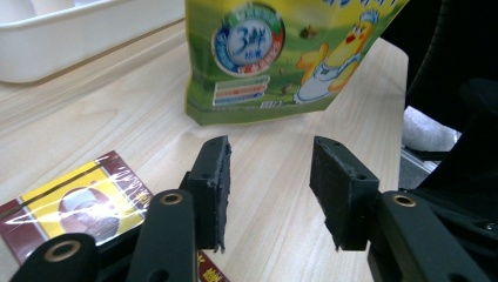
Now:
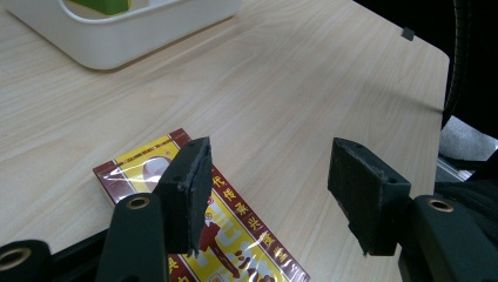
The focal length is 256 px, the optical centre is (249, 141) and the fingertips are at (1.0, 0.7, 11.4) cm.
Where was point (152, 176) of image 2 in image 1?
[71, 213]
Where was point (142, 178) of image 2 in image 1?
[58, 216]
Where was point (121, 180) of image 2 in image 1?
[28, 223]
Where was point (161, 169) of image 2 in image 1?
[84, 203]
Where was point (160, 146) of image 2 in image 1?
[84, 174]
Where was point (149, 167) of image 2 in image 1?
[68, 203]
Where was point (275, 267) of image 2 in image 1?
out of view
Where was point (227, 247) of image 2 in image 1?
out of view
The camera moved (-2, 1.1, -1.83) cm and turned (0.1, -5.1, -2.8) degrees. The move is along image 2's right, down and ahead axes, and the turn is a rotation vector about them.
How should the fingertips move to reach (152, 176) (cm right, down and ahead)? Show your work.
Same point in image 1: (71, 213)
Lens distortion: small
Corrected for the turn = (71, 213) rotated by (-0.1, 5.1, 2.8) degrees = (100, 202)
Disparity in x = 100 - 152 = -52 px
Pixels from centre = 100 - 249 = -149 px
Depth = (focal length * move right - pixels from centre * move ahead) / disparity = (256 * (-2) - (-149) * (-1.83)) / (-52) = (-512 - 272.67) / (-52) = -784.67 / (-52) = 15.1 cm
Right of the camera = (x - centre x) * depth / focal length = (152 - 249) * 15.1 / 256 = -5.7 cm
Down from the camera = (y - centre y) * depth / focal length = (176 - 141) * 15.1 / 256 = 2.1 cm
From the fingertips = (right, down, depth) - fingertips = (-5.7, 2.1, 15.1) - (1.0, 0.7, 11.4) = (-6.7, 1.4, 3.7) cm
Between the fingers? no
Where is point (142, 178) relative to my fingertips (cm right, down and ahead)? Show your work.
Same point in image 1: (58, 216)
Lens distortion: small
Corrected for the turn = (58, 216) rotated by (-0.1, 5.1, 2.8) degrees = (88, 204)
Disparity in x = 88 - 142 = -54 px
Pixels from centre = 88 - 249 = -161 px
Depth = (focal length * move right - pixels from centre * move ahead) / disparity = (256 * (-2) - (-161) * (-1.83)) / (-54) = (-512 - 294.63) / (-54) = -806.63 / (-54) = 14.9 cm
Right of the camera = (x - centre x) * depth / focal length = (142 - 249) * 14.9 / 256 = -6.2 cm
Down from the camera = (y - centre y) * depth / focal length = (178 - 141) * 14.9 / 256 = 2.2 cm
From the fingertips = (right, down, depth) - fingertips = (-6.2, 2.2, 14.9) - (1.0, 0.7, 11.4) = (-7.2, 1.5, 3.5) cm
Between the fingers? no
